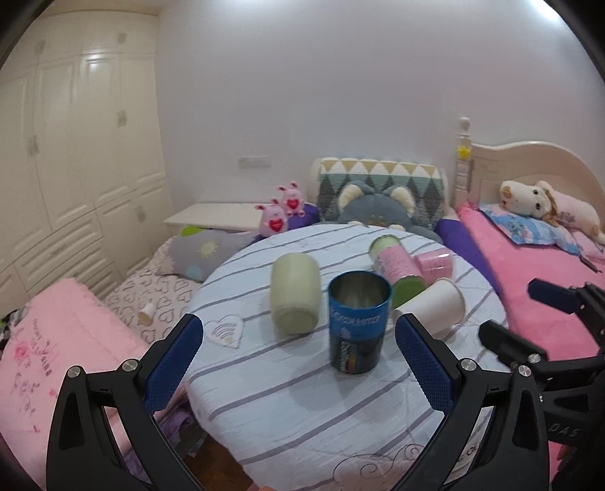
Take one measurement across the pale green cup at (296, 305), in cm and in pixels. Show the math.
Physical size ≈ 12.0 cm
Opposite edges: (296, 252), (296, 335)
Apparent size = 335 - 252 = 83 px
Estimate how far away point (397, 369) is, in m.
0.235
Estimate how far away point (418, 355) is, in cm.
8.1
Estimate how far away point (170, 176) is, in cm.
180.9
